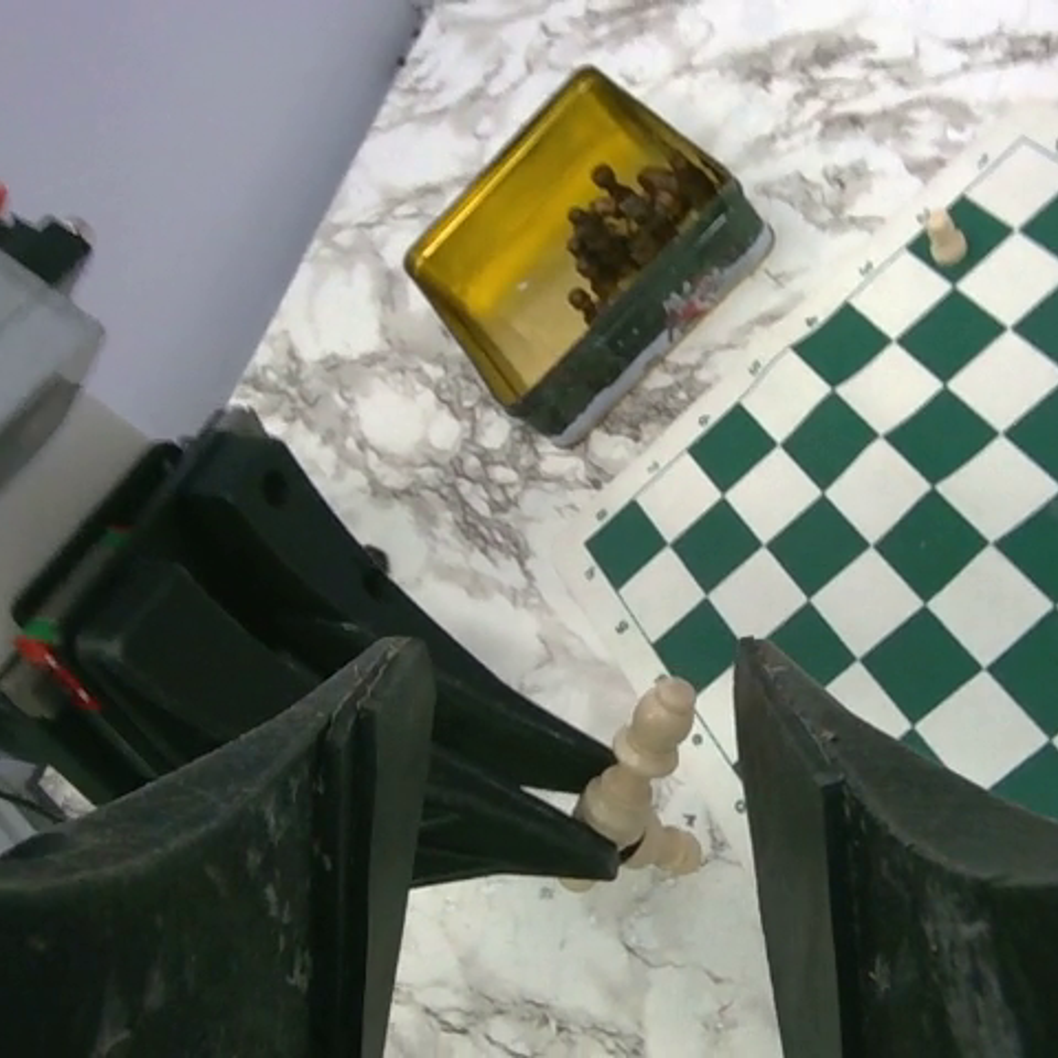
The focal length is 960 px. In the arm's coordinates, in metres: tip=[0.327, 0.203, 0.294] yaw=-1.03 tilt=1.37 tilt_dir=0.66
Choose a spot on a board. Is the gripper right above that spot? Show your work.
Board: pixel (955, 505)
Spot straight below the gripper: (980, 862)
Gap right in the image ≈ 0.015 m, after correcting for the viewing angle (in raw pixels, the point is left of the landing spot)
Gap up in the image ≈ 0.146 m
Image right, in the arm's axes = (cos(yaw), sin(yaw)) = (cos(-1.03), sin(-1.03)) = (0.515, -0.857)
Image up, in the arm's axes = (-sin(yaw), cos(yaw)) = (0.857, 0.515)
Move = gap right × image right + gap up × image up = 0.015 × (0.515, -0.857) + 0.146 × (0.857, 0.515) = (0.133, 0.062) m
Goal = tip + move = (0.327, 0.203) + (0.133, 0.062) = (0.460, 0.265) m
Distance to move = √(0.133² + 0.062²) = 0.147 m
Lined up (within 0.02 m)? 0.147 ≥ 0.02, so no
